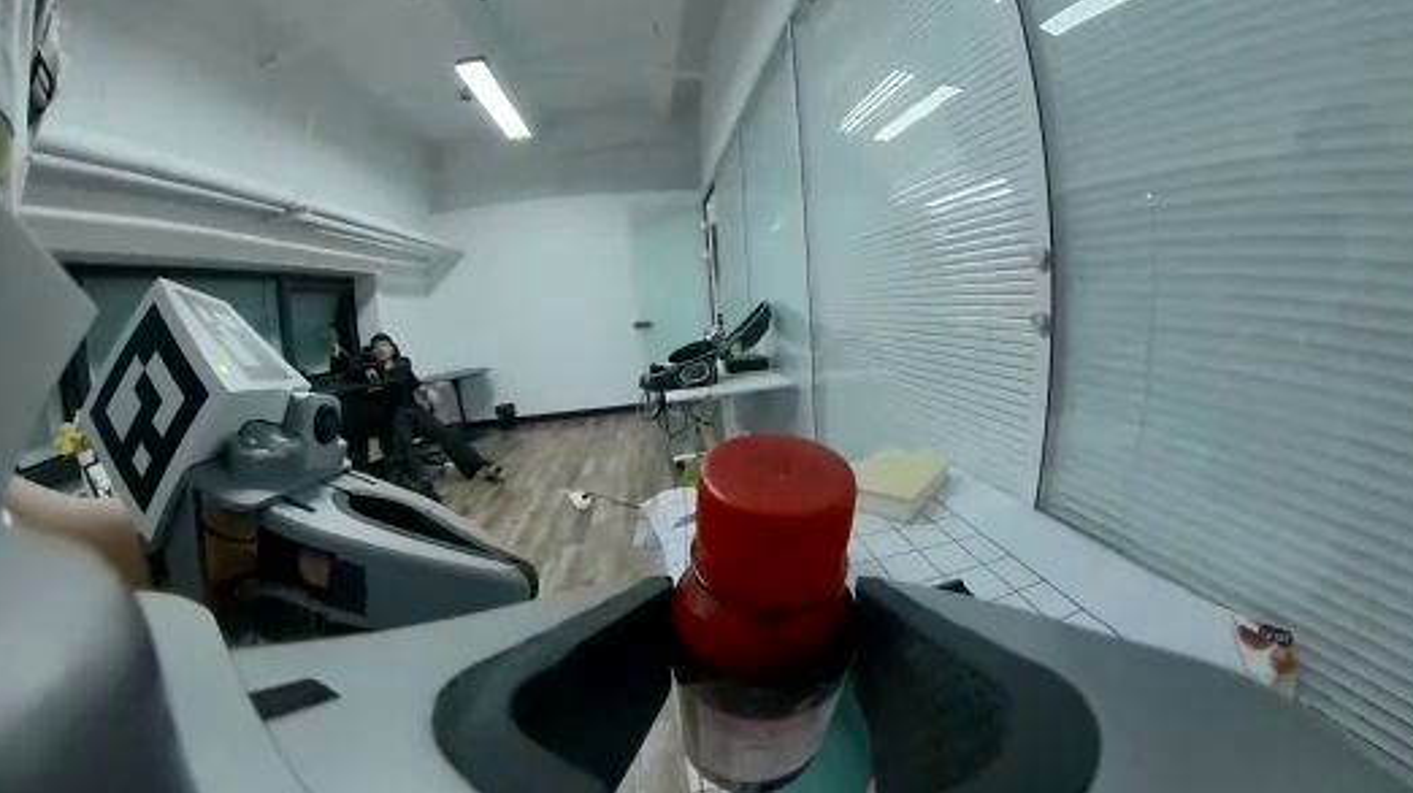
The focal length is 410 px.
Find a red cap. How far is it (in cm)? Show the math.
Pixel: (772, 496)
Endpoints: (697, 523), (851, 523)
Apparent size = 851 − 697 = 154 px
True size ≈ 2.8 cm
Depth = focal length × true size / apparent size = 410 × 2.8 / 154 = 7.5 cm
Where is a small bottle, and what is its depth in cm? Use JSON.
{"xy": [761, 599], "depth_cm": 7.2}
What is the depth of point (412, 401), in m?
2.630
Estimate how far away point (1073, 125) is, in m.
0.489
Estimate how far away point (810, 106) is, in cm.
140.3
